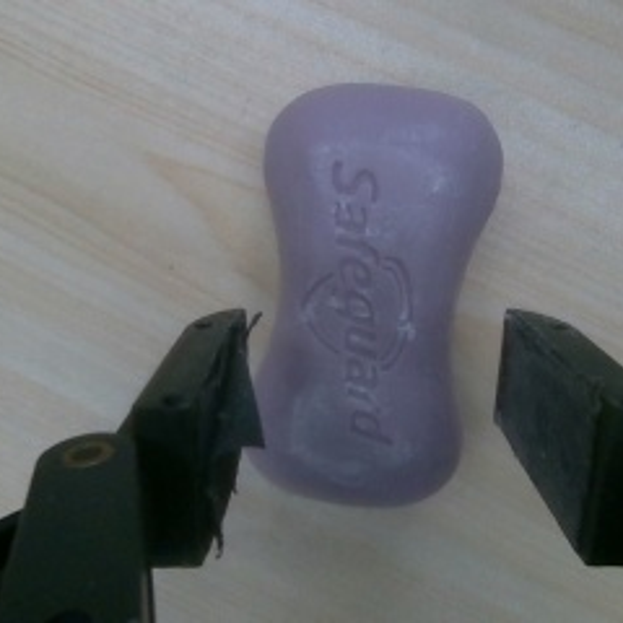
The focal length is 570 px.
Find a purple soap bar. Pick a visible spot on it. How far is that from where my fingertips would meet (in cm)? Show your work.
Where the fingertips would meet: pixel (368, 344), depth ≈ 11.2 cm
Purple soap bar: pixel (382, 162), depth ≈ 11.4 cm
Ahead = object depth - fingertip depth = 11.4 - 11.2 = 0.2 cm
Right of the fingertips ≈ 0.3 cm
Down from the fingertips ≈ -3.7 cm
Total distance = √(ahead² + right² + down²) = √(0.2² + 0.3² + (-3.7)²) = 3.7 cm
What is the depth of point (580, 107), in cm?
13.7
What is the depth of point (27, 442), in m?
0.167
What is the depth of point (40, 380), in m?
0.164
